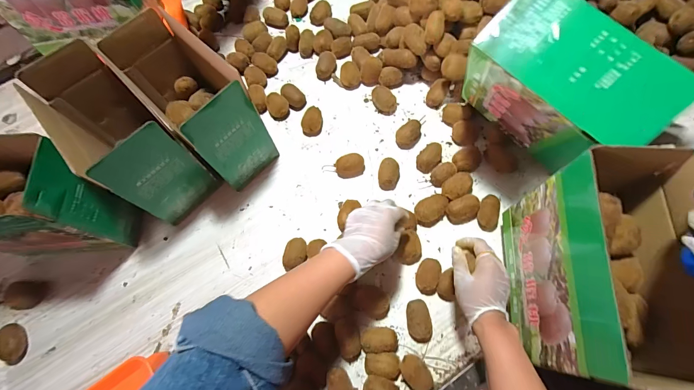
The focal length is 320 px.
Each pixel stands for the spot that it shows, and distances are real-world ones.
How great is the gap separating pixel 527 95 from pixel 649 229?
0.227m

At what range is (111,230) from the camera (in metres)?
0.550

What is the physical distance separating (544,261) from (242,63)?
2.339 feet

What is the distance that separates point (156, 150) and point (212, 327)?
1.035ft

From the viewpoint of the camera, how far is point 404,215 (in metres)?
0.507

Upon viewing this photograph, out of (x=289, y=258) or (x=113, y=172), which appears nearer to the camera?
(x=113, y=172)

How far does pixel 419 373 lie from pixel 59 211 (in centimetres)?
57.9

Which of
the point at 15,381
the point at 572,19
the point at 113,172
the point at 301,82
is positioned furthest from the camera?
the point at 301,82

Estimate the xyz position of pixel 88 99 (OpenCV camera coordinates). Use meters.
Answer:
(-0.466, -0.172, 0.573)

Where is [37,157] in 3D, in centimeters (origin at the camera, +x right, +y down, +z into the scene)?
(-40.7, -4.9, 41.9)

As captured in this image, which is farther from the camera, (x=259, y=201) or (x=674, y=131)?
(x=259, y=201)

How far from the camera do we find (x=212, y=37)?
0.796 meters

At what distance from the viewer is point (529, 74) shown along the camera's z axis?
40.9 centimetres

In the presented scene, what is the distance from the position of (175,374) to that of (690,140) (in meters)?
0.644

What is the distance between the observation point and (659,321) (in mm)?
372

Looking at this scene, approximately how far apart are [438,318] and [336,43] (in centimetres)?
63.8

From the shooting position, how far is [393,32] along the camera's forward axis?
2.316 ft

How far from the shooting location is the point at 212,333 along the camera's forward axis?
293mm

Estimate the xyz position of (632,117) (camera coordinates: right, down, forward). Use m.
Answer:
(0.336, -0.091, 0.375)

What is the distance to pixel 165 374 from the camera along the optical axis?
0.264m

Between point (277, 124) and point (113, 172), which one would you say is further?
point (277, 124)

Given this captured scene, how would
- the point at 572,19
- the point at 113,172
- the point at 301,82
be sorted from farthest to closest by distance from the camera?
the point at 301,82 → the point at 113,172 → the point at 572,19

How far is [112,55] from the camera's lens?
52.1cm
